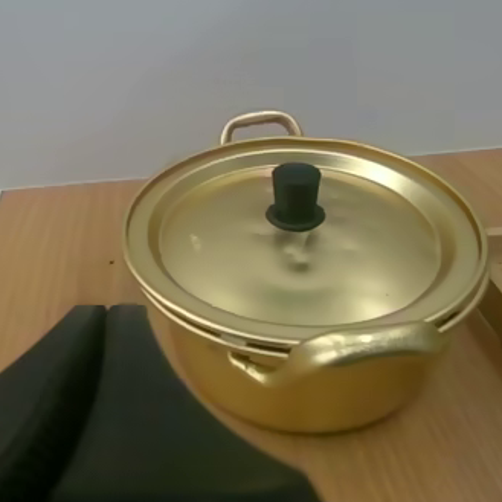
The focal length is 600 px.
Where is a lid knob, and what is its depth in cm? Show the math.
Location: (295, 212)
Opposite edges: (295, 162), (295, 231)
Apparent span = 231 - 162 = 69 px
True span: about 3.2 cm
Distance from the camera = focal length * true span / apparent span = 600 * 3.2 / 69 = 27.8 cm
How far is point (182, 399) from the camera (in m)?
0.077
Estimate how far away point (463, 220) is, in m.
0.280
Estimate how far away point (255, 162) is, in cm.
34.7
